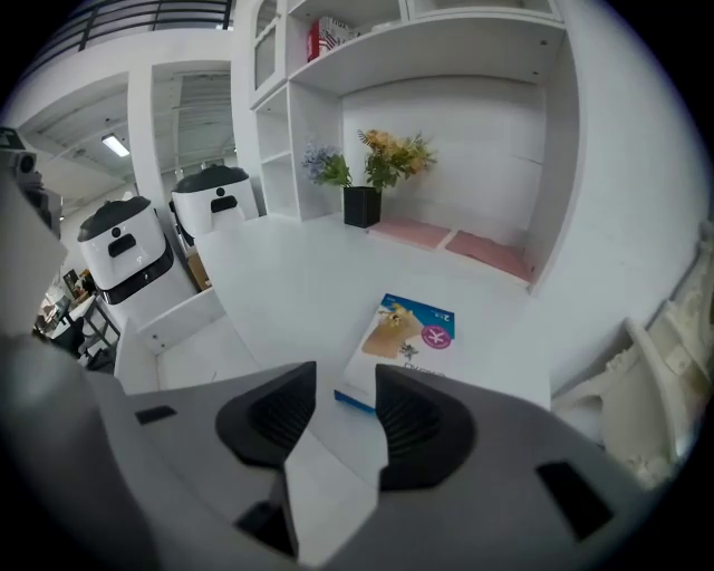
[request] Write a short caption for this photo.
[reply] Gripper above a box on a white desk
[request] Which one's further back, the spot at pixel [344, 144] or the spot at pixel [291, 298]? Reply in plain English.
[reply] Farther: the spot at pixel [344, 144]
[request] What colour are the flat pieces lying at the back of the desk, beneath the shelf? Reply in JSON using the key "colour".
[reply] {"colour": "pink"}
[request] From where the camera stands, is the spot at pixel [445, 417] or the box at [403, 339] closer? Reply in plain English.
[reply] The spot at pixel [445, 417].
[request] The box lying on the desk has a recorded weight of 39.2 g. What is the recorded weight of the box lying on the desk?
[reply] The box's recorded weight is 39.2 g.
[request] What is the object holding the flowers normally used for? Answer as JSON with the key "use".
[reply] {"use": "holding and displaying flowers"}
